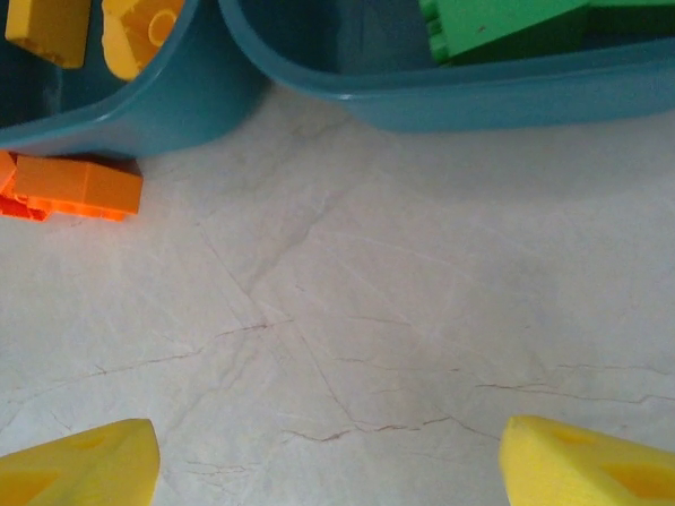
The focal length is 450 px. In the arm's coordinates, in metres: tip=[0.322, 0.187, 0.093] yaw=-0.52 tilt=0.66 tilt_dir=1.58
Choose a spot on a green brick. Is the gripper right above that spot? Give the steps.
Green brick: pixel (482, 31)
Spot straight below the gripper: (404, 384)
Offset right in the image ≈ 0.034 m
Offset up in the image ≈ 0.109 m
Image right, in the arm's axes = (cos(yaw), sin(yaw)) = (cos(-0.52), sin(-0.52)) = (0.868, -0.497)
Image up, in the arm's axes = (-sin(yaw), cos(yaw)) = (0.497, 0.868)
Move = offset right × image right + offset up × image up = 0.034 × (0.868, -0.497) + 0.109 × (0.497, 0.868) = (0.084, 0.078) m
Goal = tip + move = (0.322, 0.187) + (0.084, 0.078) = (0.406, 0.265) m
Length of the move = √(0.084² + 0.078²) = 0.115 m
Lined up (within 0.02 m)? 0.115 ≥ 0.02, so no
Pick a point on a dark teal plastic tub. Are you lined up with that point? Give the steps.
Dark teal plastic tub: pixel (33, 106)
Spot straight below the gripper: (404, 384)
Offset right in the image ≈ -0.187 m
Offset up in the image ≈ 0.138 m
Image right, in the arm's axes = (cos(yaw), sin(yaw)) = (cos(-0.52), sin(-0.52)) = (0.868, -0.497)
Image up, in the arm's axes = (-sin(yaw), cos(yaw)) = (0.497, 0.868)
Move = offset right × image right + offset up × image up = -0.187 × (0.868, -0.497) + 0.138 × (0.497, 0.868) = (-0.094, 0.213) m
Goal = tip + move = (0.322, 0.187) + (-0.094, 0.213) = (0.228, 0.400) m
Length of the move = √((-0.094)² + 0.213²) = 0.233 m
Lined up (within 0.02 m)? 0.233 ≥ 0.02, so no
